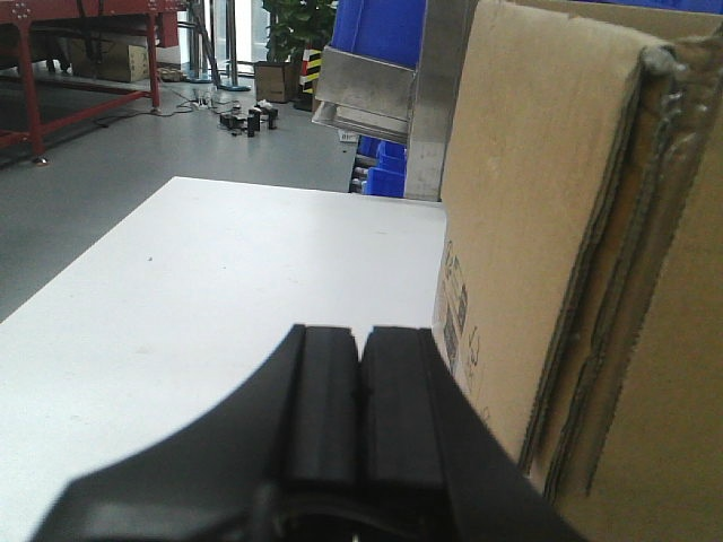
<question>100 mm — is point x=395, y=465 closer than that to the camera? (yes/no)</question>
<answer>yes</answer>
<question>Distance of point x=205, y=443 from the lens? Report lengths in millimetres. No need to be exact.</question>
<answer>71 mm</answer>
<question>the depth at point x=276, y=251? Report lengths in millimetres. No need to be exact.</question>
<answer>613 mm</answer>
